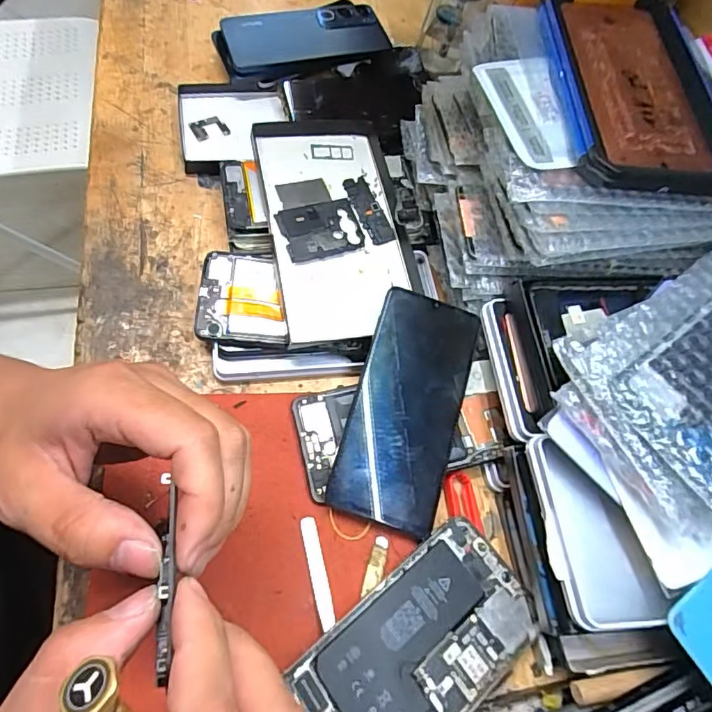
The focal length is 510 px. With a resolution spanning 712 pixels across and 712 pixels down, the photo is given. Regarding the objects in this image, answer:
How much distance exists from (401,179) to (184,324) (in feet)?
0.736

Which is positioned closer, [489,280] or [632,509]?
[632,509]

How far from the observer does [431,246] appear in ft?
1.411

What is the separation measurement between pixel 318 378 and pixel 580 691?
0.238 metres

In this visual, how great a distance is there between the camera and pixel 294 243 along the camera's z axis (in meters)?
0.394

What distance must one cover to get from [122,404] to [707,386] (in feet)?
0.939

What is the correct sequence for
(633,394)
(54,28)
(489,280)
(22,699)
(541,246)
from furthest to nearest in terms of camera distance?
(54,28) → (489,280) → (541,246) → (633,394) → (22,699)

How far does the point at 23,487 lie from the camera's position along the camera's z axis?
19.1cm

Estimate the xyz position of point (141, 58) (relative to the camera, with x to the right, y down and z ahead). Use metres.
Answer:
(-0.218, -0.304, 0.466)

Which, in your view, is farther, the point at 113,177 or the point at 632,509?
the point at 113,177

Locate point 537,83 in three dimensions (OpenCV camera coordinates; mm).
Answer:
(120, -184, 333)

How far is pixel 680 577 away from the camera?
299 millimetres

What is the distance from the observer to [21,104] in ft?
2.458

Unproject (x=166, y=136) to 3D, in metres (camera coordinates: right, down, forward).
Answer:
(-0.178, -0.207, 0.441)

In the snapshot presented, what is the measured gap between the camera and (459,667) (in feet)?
1.071

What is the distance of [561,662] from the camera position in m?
0.347

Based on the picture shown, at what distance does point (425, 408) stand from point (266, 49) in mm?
370

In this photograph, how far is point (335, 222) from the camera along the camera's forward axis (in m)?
0.407

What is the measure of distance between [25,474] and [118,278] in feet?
0.741

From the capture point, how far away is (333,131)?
433 millimetres

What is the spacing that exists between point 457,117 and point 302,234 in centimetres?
15.1

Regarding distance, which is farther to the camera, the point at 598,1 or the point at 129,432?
the point at 598,1

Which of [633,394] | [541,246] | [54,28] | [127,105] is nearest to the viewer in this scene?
[633,394]
